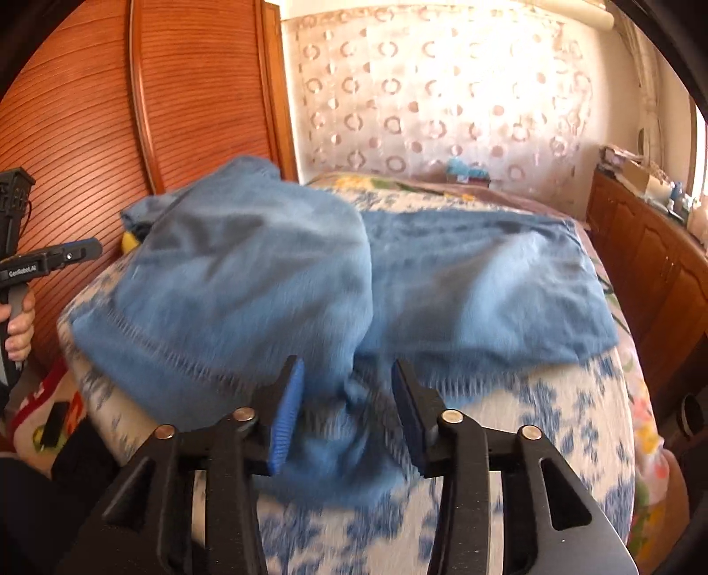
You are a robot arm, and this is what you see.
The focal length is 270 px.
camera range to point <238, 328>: 17 centimetres
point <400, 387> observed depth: 10 centimetres
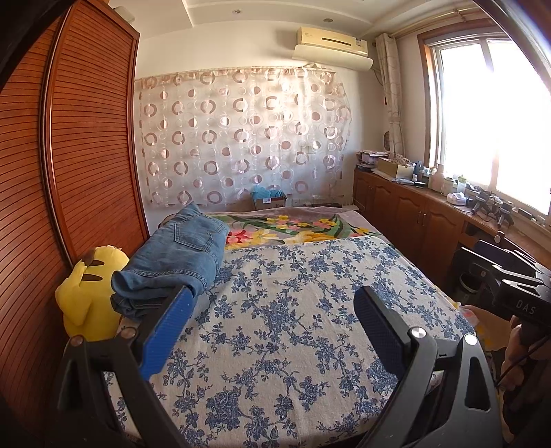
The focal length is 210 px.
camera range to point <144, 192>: 198 centimetres
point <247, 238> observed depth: 122 centimetres
